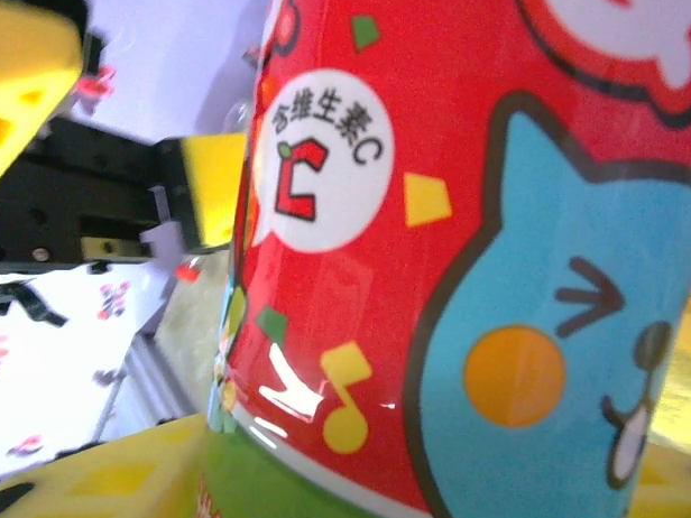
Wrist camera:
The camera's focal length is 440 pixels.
Relative to the camera, the spot at pixel (x=183, y=278) sits at a depth of 648 millimetres.
Along the camera's viewing axis, the spot at pixel (x=184, y=222) is 221 millimetres out.
Of the spot at pixel (x=215, y=244) and the spot at pixel (x=279, y=63), the one in front from the camera's view is the spot at pixel (x=279, y=63).
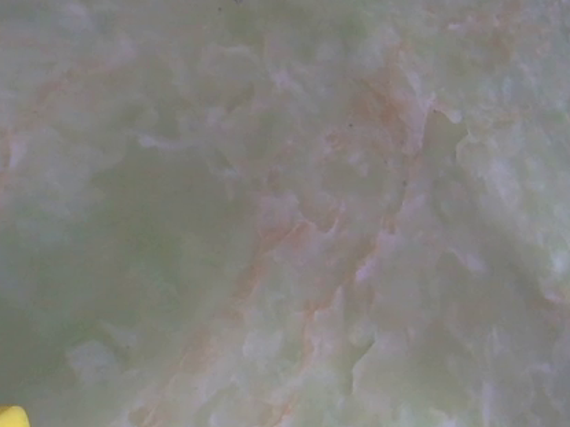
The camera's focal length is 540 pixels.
Relative to the camera, the spot at pixel (x=529, y=359) sits at a depth of 281 millimetres.
Along the camera's viewing axis, the spot at pixel (x=547, y=15) is 442 millimetres out.
Of the spot at pixel (x=231, y=14) and the spot at pixel (x=107, y=341), the one in front from the camera's view is the spot at pixel (x=107, y=341).
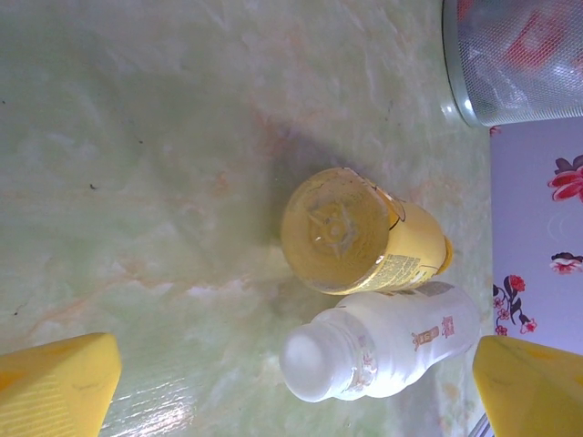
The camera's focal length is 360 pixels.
Relative to the camera, the spot at pixel (x=443, y=390) sits at a depth of 426 millimetres.
Along the camera's viewing axis, the spot at pixel (x=279, y=167) is 228 millimetres out.
Of the spot at pixel (x=41, y=188) and the spot at pixel (x=263, y=152), the one in front from the camera's view is the spot at pixel (x=41, y=188).
